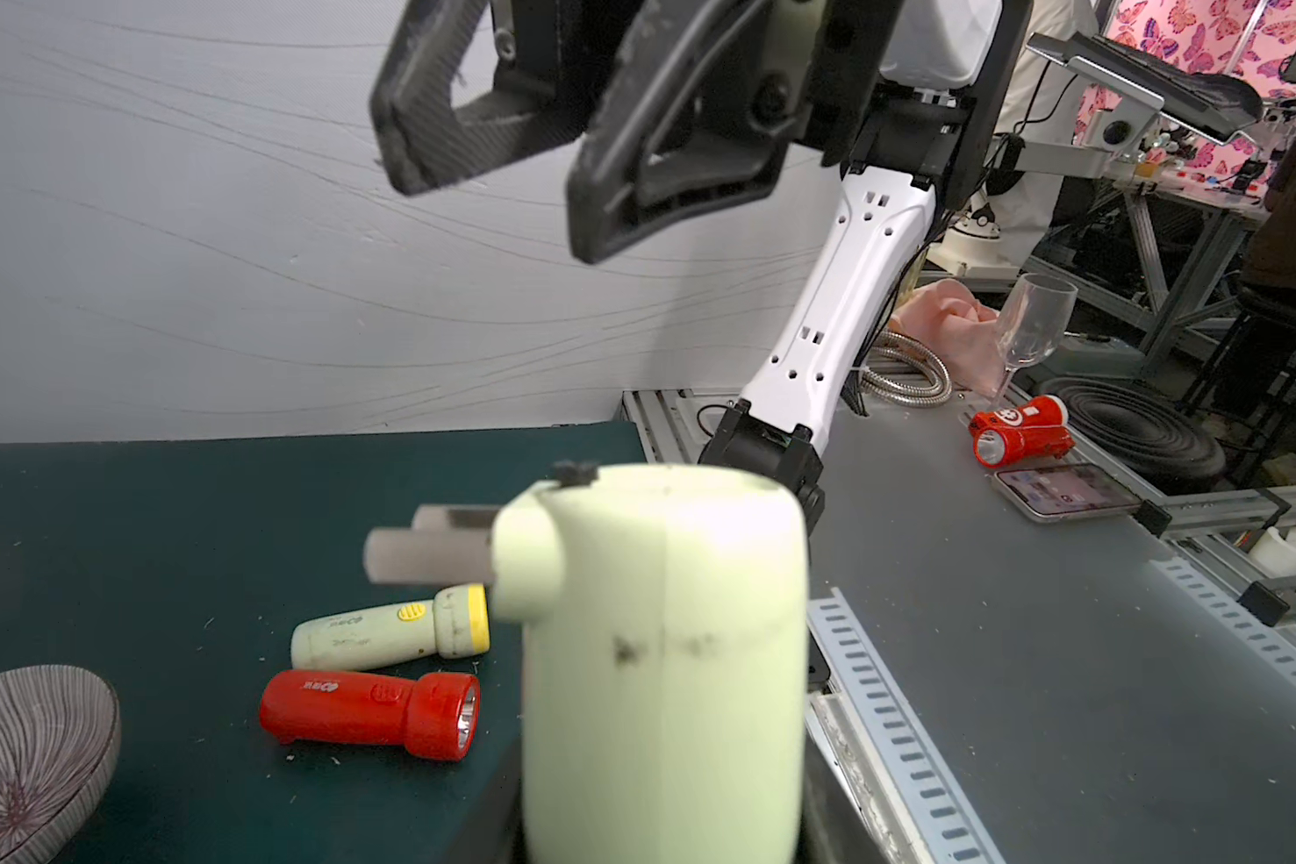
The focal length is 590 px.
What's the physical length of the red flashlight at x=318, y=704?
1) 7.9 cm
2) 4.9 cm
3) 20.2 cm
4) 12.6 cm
4) 12.6 cm
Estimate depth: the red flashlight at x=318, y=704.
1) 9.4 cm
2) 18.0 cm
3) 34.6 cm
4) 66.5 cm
3) 34.6 cm
